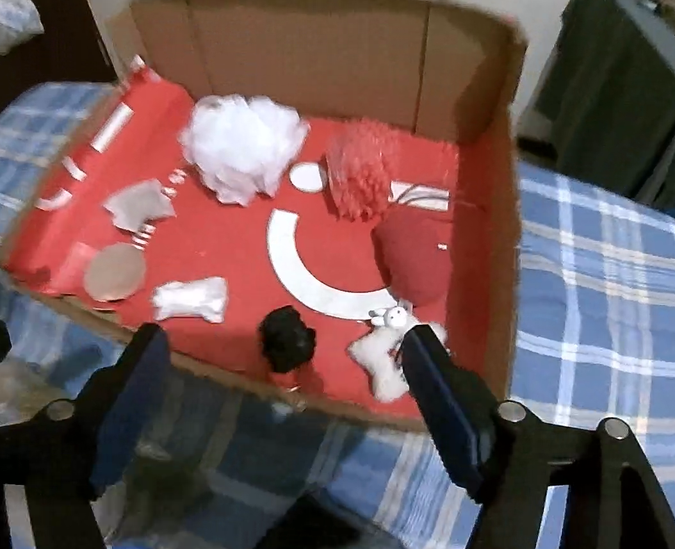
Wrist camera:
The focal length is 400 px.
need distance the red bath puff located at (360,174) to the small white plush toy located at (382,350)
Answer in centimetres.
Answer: 12.4cm
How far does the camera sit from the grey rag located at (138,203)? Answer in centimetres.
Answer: 29.7cm
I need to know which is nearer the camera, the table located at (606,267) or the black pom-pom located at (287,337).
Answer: The black pom-pom
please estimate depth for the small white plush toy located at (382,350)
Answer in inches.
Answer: 9.7in
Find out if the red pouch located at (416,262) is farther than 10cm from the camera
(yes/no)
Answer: Yes
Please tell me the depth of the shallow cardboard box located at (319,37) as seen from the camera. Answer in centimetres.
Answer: 28.8cm
